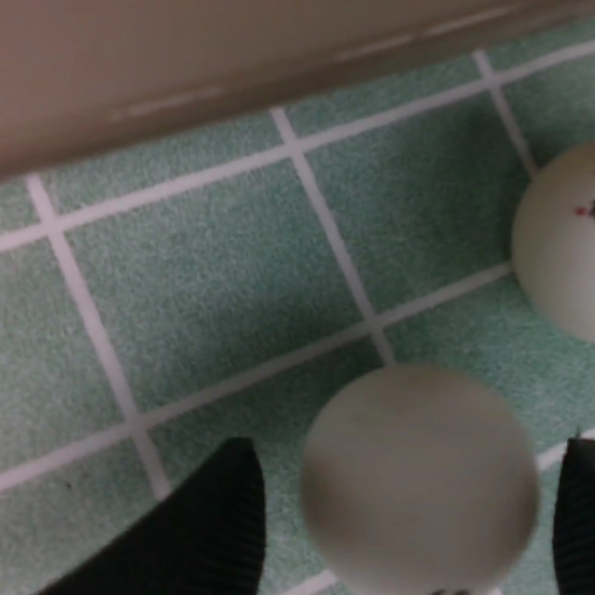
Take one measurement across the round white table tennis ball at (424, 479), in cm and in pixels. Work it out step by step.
Actual span: about 3.6 cm
Endpoints: (301, 479), (538, 479)
Apparent span = 538 - 301 = 237 px
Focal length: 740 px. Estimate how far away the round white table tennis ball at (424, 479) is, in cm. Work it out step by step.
Distance = focal length * actual span / apparent span = 740 * 3.6 / 237 = 11.2 cm
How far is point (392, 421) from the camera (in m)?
0.111
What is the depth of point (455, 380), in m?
0.121
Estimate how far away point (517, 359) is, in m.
0.158
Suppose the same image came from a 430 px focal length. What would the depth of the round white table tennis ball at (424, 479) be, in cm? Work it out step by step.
Distance = focal length * actual span / apparent span = 430 * 3.6 / 237 = 6.5 cm
